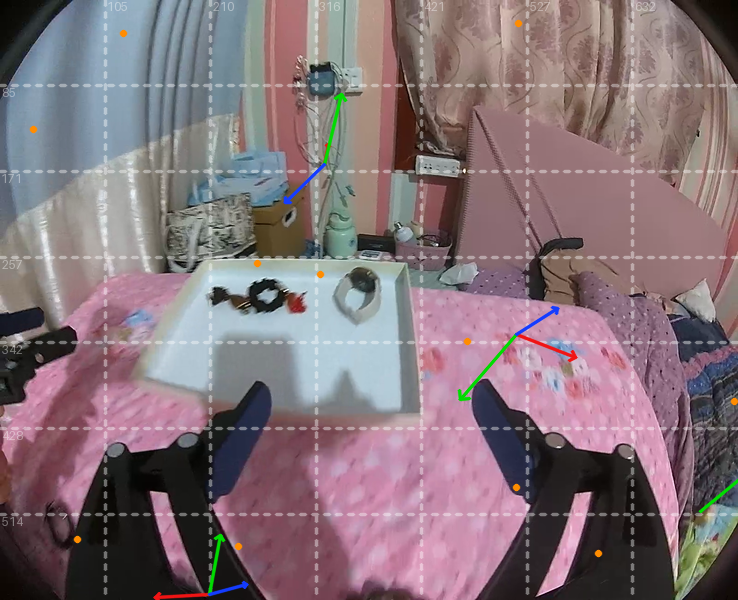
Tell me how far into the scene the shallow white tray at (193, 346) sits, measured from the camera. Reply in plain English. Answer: It's about 319mm away.
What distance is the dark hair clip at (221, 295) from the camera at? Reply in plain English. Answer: Estimated at 374mm.
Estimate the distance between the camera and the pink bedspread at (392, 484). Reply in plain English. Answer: It's about 216mm away.
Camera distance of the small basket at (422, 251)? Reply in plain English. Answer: 937mm or so.
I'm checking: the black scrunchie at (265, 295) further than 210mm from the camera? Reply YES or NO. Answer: YES
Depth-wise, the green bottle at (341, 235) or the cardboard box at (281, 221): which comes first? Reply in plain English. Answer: The cardboard box, I think.
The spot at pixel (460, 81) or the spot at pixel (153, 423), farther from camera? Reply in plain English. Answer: Looks like the spot at pixel (460, 81).
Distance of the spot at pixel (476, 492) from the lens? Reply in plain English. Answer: Approximately 203mm.
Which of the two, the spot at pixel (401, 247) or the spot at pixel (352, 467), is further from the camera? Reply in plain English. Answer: the spot at pixel (401, 247)
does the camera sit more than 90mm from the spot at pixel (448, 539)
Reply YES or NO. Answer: YES
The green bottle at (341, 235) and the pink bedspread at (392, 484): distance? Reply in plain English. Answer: Around 852mm, point to point.
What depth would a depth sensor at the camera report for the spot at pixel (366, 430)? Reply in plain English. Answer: About 255mm from the camera.
